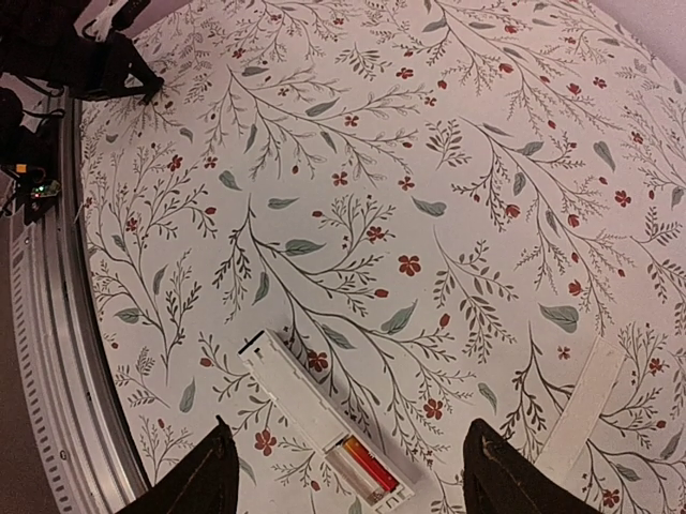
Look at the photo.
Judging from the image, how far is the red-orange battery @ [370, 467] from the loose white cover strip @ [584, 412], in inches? Roughly 6.1 inches in a straight line.
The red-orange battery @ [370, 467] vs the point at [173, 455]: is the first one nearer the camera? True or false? true
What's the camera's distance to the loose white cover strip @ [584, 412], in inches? Its depth is about 8.0 inches.
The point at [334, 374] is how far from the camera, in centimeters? Estimated at 24.7 centimeters.
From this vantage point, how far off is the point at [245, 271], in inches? It's roughly 11.2 inches from the lens.
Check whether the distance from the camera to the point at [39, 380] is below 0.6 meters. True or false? true
